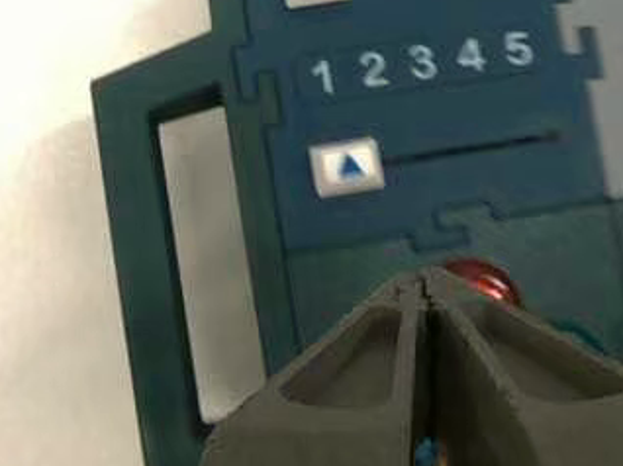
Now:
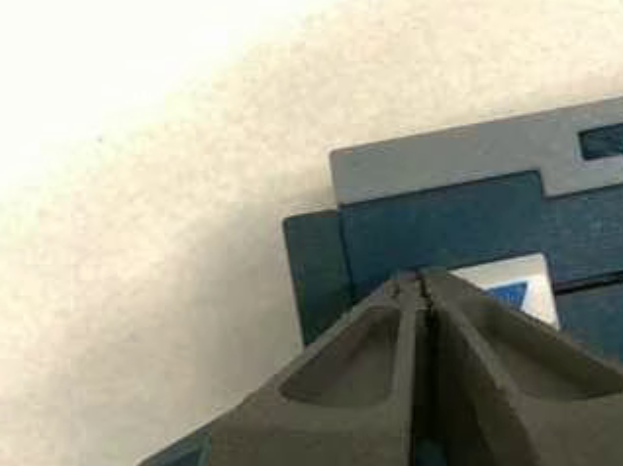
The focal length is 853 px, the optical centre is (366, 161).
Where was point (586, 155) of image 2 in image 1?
out of view
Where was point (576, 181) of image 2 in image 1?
out of view
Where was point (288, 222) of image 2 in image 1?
out of view
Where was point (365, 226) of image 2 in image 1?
out of view
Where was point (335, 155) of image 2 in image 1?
out of view
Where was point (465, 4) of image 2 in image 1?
out of view
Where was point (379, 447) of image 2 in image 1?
on the gripper
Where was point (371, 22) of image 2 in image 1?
out of view
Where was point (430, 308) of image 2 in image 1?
on the gripper
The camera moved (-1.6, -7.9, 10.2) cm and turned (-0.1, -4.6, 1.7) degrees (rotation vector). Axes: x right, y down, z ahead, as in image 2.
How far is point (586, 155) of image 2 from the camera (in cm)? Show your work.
In image 1: out of view, so can't triangulate
Estimated depth ≈ 15.6 cm
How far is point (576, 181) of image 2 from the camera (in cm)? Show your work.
In image 1: out of view, so can't triangulate
Estimated depth ≈ 15.5 cm
